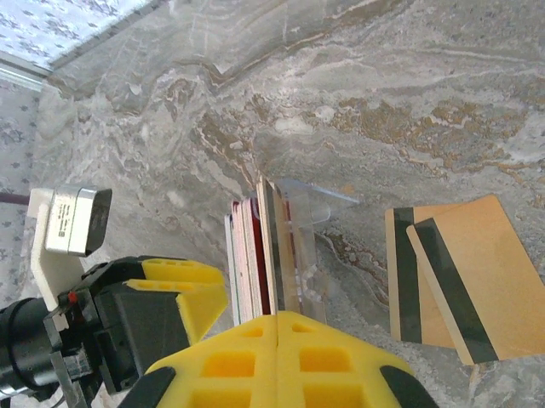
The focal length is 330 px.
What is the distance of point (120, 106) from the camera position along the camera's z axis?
454 mm

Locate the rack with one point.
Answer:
(311, 229)

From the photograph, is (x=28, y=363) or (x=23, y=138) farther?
(x=23, y=138)

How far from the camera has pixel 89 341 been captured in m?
0.189

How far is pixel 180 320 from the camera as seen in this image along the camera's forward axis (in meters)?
0.199

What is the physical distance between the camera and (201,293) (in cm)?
21.0

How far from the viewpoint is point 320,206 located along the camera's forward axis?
0.255m

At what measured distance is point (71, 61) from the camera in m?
0.570

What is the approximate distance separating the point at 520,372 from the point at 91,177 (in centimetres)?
51.4

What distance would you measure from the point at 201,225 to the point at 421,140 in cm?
21.4

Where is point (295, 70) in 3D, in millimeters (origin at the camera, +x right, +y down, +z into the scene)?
(19, -115, 285)

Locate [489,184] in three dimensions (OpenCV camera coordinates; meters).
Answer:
(0.126, -0.012, 0.193)

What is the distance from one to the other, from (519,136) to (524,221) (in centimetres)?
4.8

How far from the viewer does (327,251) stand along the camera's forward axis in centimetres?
24.9

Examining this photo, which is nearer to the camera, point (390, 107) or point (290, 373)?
point (290, 373)

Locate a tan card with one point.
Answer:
[282,238]

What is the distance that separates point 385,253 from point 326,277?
4.8 cm

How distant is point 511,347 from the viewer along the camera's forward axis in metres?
0.178

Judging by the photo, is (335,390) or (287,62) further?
(287,62)
